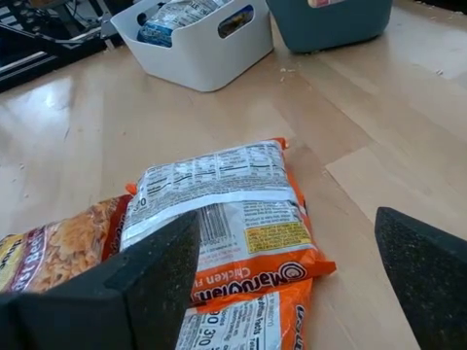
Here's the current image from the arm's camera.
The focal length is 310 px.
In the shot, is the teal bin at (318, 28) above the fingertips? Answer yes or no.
yes

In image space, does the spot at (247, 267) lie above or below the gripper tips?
below

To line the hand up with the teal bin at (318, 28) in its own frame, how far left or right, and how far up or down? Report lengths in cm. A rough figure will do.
6 centimeters right; 9 centimeters up

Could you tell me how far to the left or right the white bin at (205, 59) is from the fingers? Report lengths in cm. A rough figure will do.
7 centimeters left

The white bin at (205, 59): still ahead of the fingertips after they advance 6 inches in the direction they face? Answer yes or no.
yes

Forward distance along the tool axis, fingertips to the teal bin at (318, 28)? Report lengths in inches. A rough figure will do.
11 inches

